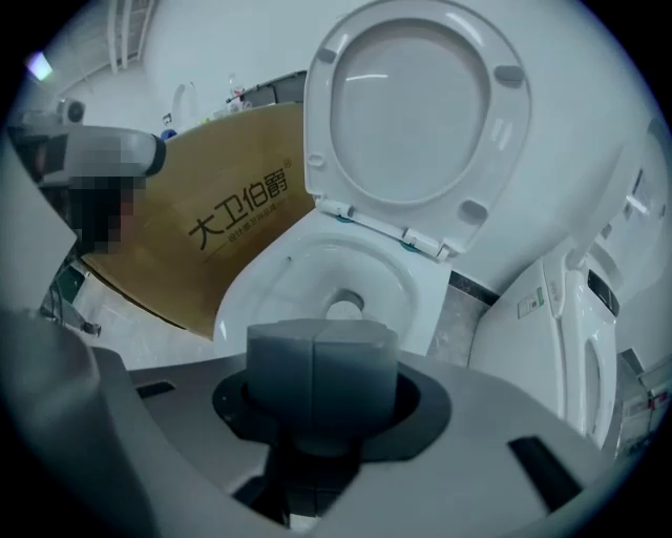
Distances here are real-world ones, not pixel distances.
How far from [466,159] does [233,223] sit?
53.3 centimetres

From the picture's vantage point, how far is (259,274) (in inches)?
12.03

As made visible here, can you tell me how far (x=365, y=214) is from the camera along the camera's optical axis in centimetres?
33.1

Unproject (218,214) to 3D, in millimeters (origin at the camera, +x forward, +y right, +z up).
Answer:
(354, -308, 138)

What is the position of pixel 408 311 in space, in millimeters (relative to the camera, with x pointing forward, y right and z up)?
(266, 133, -80)

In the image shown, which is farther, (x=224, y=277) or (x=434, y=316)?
(x=224, y=277)

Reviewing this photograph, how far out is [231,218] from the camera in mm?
389

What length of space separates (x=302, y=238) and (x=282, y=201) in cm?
25.3

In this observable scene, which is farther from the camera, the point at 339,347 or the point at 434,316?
the point at 434,316

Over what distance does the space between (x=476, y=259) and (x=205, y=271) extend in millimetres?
950

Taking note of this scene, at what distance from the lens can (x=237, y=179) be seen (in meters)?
0.351

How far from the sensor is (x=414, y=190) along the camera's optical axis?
0.232 m

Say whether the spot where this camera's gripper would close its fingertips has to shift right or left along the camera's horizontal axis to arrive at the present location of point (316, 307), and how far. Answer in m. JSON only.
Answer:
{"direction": "left", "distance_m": 0.043}

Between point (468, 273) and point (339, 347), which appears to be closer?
point (339, 347)

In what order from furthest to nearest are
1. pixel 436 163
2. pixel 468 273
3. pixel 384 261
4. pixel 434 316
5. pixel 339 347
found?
pixel 468 273, pixel 384 261, pixel 434 316, pixel 436 163, pixel 339 347

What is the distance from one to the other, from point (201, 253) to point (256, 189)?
0.240 meters

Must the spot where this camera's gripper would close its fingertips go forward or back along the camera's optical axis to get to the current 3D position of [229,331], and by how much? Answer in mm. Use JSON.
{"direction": "forward", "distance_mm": 124}

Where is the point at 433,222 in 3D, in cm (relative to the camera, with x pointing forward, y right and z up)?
(24.2, 16.8, 7.7)

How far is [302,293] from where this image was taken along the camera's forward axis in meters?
0.394

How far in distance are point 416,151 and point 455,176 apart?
68mm

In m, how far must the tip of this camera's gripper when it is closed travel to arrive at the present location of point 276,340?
0.053

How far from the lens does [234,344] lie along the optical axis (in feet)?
0.734

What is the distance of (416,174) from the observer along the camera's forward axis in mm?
216

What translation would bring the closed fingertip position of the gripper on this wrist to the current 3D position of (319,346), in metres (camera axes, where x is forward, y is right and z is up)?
(-0.046, 0.001, 0.021)

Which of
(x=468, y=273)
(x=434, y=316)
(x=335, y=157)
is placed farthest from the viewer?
(x=468, y=273)

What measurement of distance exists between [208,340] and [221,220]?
59.2 centimetres

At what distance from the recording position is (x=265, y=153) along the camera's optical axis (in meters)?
0.375
